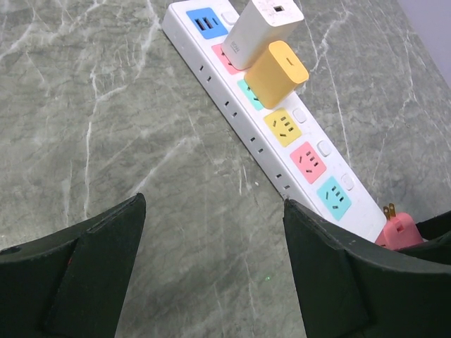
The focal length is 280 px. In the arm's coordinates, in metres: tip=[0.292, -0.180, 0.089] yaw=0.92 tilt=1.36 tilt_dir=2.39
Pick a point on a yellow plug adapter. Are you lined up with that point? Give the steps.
Yellow plug adapter: at (277, 72)
Where the gripper would land if it went straight down: (172, 233)
Gap right in the image ≈ 0.057 m
Gap up in the image ≈ 0.129 m
Image right, in the arm's axes = (cos(yaw), sin(yaw)) = (cos(0.92), sin(0.92)) = (0.606, 0.796)
Image up, in the arm's axes = (-sin(yaw), cos(yaw)) = (-0.796, 0.606)
Move = gap right × image right + gap up × image up = 0.057 × (0.606, 0.796) + 0.129 × (-0.796, 0.606) = (-0.068, 0.124) m
Target = tip + move = (0.292, -0.180) + (-0.068, 0.124) = (0.224, -0.056) m
Length of the move = √((-0.068)² + 0.124²) = 0.141 m
Lined up (within 0.02 m)? 0.141 ≥ 0.02, so no
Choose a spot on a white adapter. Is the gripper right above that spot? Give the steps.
White adapter: at (266, 21)
Where the gripper would land if it went straight down: (172, 233)
Gap right in the image ≈ 0.033 m
Gap up in the image ≈ 0.152 m
Image right, in the arm's axes = (cos(yaw), sin(yaw)) = (cos(0.92), sin(0.92)) = (0.606, 0.796)
Image up, in the arm's axes = (-sin(yaw), cos(yaw)) = (-0.796, 0.606)
Move = gap right × image right + gap up × image up = 0.033 × (0.606, 0.796) + 0.152 × (-0.796, 0.606) = (-0.101, 0.118) m
Target = tip + move = (0.292, -0.180) + (-0.101, 0.118) = (0.191, -0.062) m
Length of the move = √((-0.101)² + 0.118²) = 0.155 m
Lined up (within 0.02 m)? 0.155 ≥ 0.02, so no
